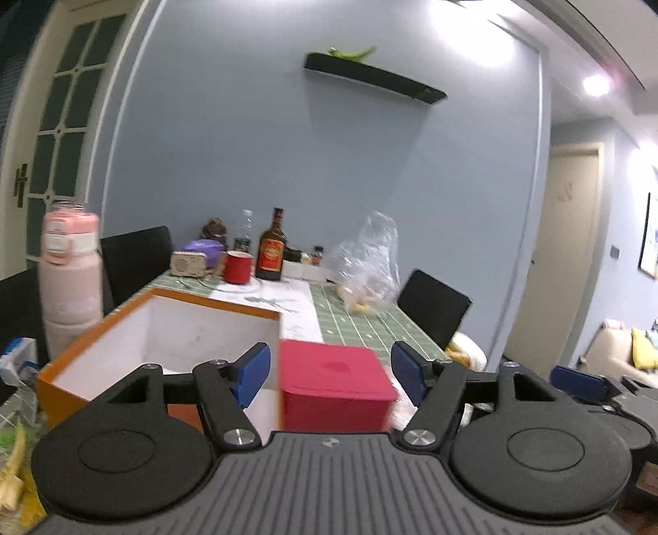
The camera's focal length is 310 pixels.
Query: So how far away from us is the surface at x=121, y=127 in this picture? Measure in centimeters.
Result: approximately 94.3 centimeters
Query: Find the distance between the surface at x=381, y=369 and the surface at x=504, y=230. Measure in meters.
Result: approximately 1.332 meters
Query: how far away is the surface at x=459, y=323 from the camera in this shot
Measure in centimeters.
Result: approximately 76.5 centimeters
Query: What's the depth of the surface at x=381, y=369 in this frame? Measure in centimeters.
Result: approximately 32.4 centimeters
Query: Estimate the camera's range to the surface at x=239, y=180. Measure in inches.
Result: approximately 42.7 inches
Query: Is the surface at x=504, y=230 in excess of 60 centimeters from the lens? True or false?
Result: true
